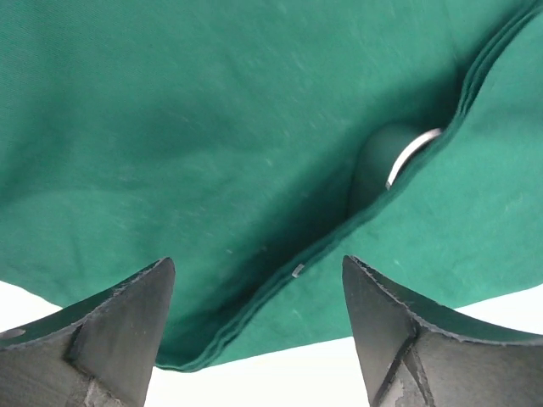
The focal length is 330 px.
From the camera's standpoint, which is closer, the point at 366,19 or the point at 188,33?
the point at 188,33

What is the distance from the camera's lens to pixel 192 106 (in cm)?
17.5

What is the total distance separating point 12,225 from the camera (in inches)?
6.75

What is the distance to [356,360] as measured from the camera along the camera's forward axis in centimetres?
36.6

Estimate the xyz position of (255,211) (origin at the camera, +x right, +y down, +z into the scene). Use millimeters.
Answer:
(-14, 4, 222)

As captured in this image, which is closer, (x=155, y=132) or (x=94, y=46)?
(x=94, y=46)

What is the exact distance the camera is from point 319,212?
9.55 inches

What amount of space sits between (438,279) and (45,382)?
260mm

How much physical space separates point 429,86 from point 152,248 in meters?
0.211

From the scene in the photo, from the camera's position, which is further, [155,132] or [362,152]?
[362,152]

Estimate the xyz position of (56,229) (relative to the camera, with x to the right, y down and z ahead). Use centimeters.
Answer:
(-12.1, 1.3, 18.0)

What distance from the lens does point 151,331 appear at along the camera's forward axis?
0.386 ft

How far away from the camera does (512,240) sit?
0.274 m

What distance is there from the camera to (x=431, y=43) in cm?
20.6

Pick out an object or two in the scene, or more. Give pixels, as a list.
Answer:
- steel ring handle (411, 152)

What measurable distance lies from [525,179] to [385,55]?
0.141m

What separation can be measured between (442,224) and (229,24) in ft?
0.593

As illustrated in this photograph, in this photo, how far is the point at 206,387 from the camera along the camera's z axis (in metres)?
0.296
